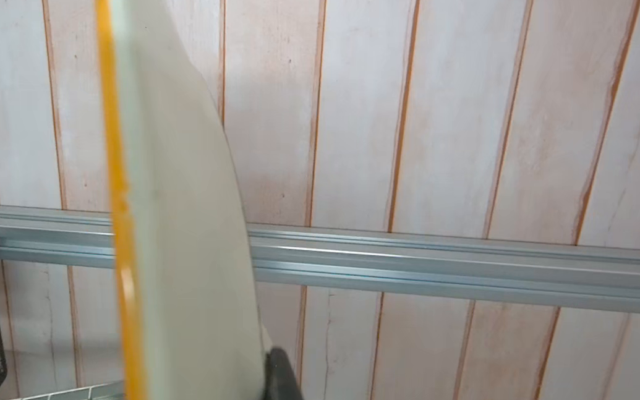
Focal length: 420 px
> If you measured straight from pixel <459, 298> to pixel <372, 130> with a ruler, what would you get?
14.5 centimeters.
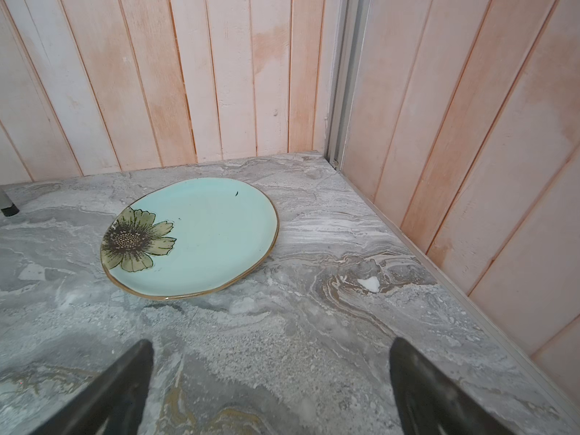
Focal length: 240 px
> If you measured straight from pixel <311, 43> to pixel <63, 191> with a ruler, what would you get?
46.8 centimeters.
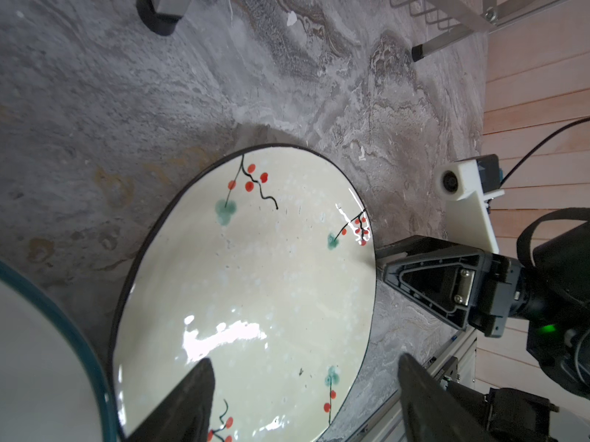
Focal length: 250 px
> If you measured straight from pixel <136, 250> to pixel <67, 183> with a ruler, what would you get?
3.5 centimeters.
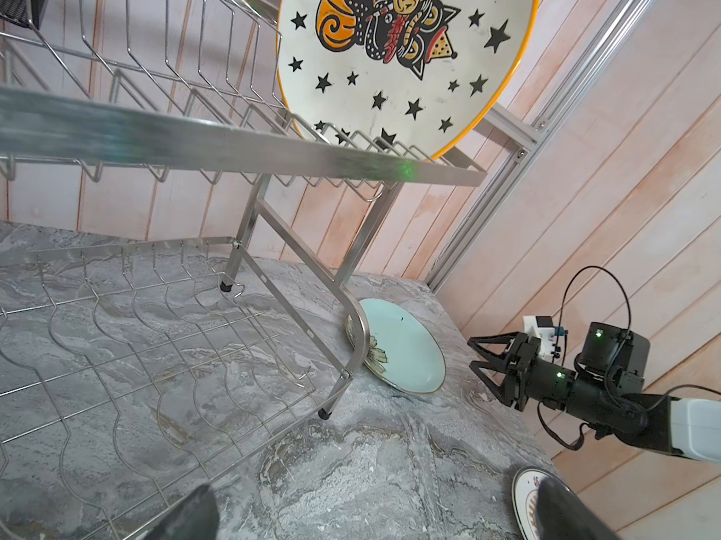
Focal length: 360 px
> If you measured straight from pixel <465, 433> to pixel <563, 144> with a ruler, what would you get?
54.2 centimeters.
